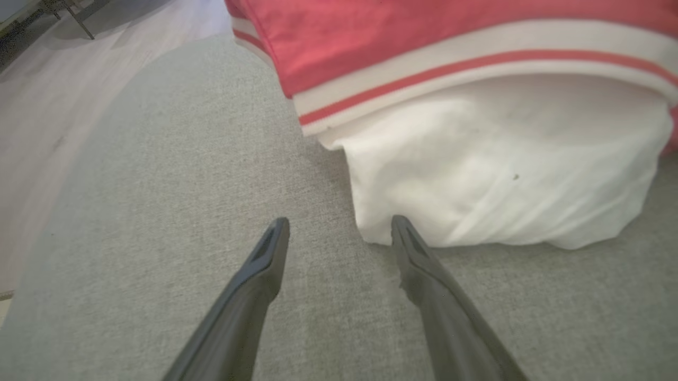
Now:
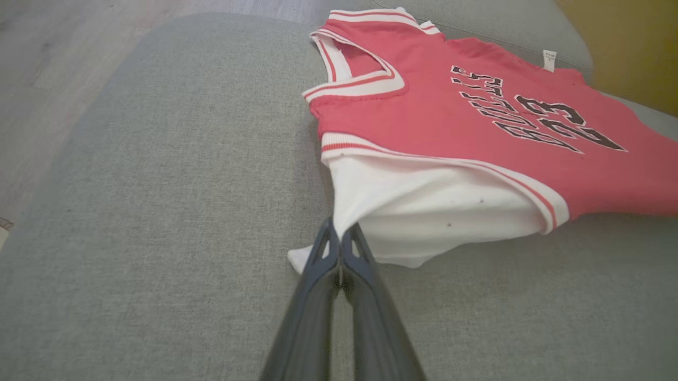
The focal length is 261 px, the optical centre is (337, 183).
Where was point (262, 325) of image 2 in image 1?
[180, 303]
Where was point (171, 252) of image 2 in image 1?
[99, 258]
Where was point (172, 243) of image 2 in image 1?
[101, 249]
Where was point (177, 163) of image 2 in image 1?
[109, 181]
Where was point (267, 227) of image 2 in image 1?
[185, 207]
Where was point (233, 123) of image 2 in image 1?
[157, 130]
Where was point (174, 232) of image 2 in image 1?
[103, 239]
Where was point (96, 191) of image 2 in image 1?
[47, 228]
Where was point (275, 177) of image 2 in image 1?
[194, 160]
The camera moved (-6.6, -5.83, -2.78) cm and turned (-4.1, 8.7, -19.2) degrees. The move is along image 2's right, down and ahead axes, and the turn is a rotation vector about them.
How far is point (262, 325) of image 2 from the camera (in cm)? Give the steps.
Match in image 1: (180, 303)
Lens distortion: small
Corrected for the turn = (180, 303) rotated by (4.1, -8.7, 19.2) degrees = (93, 224)
Parallax in x = 93 − 262 = -169 px
Pixels from centre = 93 − 337 = -244 px
Depth = (focal length × move right − pixels from centre × move ahead) ÷ parallax = (261 × (-6.6) − (-244) × (-2.78)) ÷ (-169) = (-1722.6 − 678.32) ÷ (-169) = -2400.92 ÷ (-169) = 14.2 cm
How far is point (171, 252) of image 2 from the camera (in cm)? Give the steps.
Match in image 1: (99, 258)
Lens distortion: too large to triangulate
Depth by eye ≈ 15.2 cm
